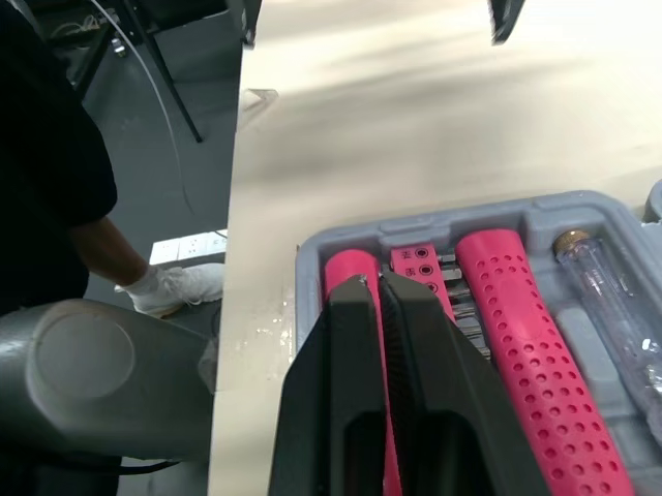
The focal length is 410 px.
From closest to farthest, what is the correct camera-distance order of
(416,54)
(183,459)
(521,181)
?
(521,181) < (416,54) < (183,459)

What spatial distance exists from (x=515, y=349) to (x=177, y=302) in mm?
975

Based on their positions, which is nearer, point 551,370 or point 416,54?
point 551,370

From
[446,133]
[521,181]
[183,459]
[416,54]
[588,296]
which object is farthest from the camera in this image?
[183,459]

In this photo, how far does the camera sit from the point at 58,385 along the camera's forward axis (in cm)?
21.6

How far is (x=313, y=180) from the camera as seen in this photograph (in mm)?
206

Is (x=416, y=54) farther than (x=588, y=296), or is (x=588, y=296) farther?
(x=416, y=54)

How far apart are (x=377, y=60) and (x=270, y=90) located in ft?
0.239

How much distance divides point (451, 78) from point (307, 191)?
0.118 metres

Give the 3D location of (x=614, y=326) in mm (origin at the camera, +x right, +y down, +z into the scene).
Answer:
(91, 25, 129)

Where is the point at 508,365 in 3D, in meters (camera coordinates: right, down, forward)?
(0.054, 0.036, 0.123)

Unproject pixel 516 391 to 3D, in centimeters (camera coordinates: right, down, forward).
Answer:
(5.4, 4.2, 11.8)

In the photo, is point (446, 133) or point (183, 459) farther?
point (183, 459)

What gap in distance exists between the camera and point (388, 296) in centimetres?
8.3

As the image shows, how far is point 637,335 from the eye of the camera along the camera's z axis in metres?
0.125

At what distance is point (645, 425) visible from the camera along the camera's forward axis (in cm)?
11.4

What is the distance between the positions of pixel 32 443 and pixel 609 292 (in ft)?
0.923

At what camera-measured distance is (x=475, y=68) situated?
242mm

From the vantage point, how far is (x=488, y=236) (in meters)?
0.146

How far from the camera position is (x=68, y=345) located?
0.228m

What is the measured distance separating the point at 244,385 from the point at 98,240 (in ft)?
2.604

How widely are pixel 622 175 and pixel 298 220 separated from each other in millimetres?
145

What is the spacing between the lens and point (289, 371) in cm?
6.7
